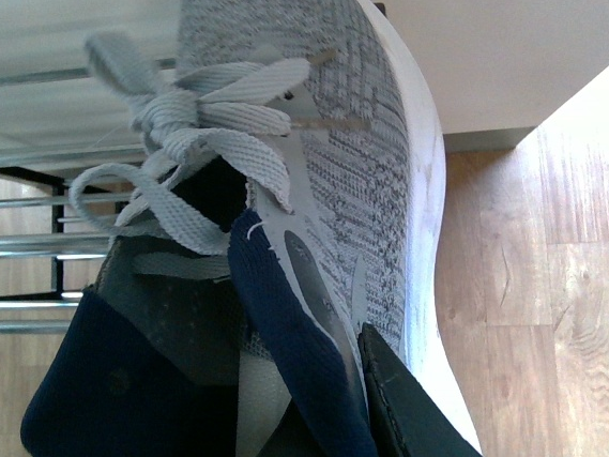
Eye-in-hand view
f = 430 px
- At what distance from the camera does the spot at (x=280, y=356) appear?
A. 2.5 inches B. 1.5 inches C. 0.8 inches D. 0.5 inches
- A
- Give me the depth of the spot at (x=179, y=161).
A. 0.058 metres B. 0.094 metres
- B
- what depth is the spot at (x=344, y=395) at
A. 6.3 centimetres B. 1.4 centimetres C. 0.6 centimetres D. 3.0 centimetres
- A
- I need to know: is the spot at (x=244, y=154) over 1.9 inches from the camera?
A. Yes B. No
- A
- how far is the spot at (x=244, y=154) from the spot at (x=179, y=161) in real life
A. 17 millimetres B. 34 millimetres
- A
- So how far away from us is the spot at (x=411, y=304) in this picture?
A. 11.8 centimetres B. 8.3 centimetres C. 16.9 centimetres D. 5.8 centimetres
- A
